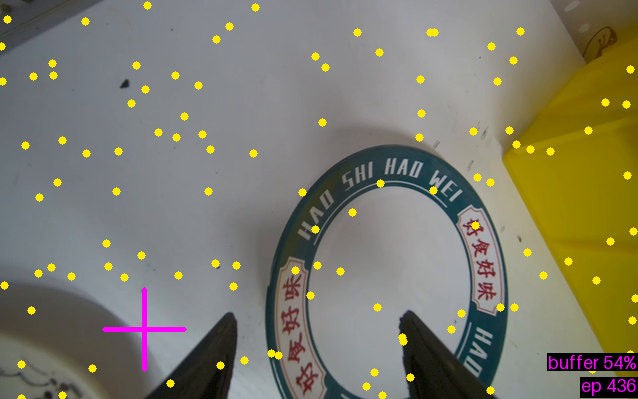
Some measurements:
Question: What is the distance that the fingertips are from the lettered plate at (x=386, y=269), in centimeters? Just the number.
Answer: 8

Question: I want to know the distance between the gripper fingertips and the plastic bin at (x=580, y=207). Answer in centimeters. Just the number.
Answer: 23

